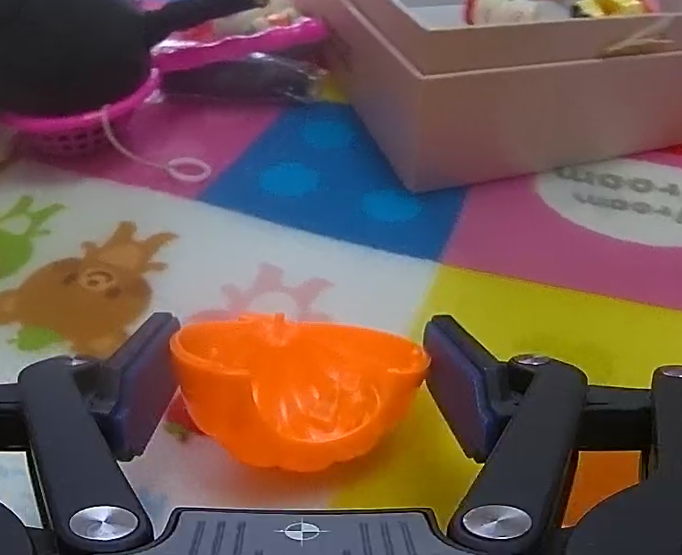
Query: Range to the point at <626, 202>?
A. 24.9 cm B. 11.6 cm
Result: A
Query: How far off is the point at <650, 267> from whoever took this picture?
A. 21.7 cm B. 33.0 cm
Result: A
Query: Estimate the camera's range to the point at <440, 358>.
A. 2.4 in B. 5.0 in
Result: B
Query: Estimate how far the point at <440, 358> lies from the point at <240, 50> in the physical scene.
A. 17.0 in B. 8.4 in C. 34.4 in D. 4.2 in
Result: B
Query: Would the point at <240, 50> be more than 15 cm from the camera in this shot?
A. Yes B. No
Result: A
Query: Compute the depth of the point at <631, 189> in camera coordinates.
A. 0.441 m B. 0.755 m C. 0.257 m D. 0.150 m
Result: C
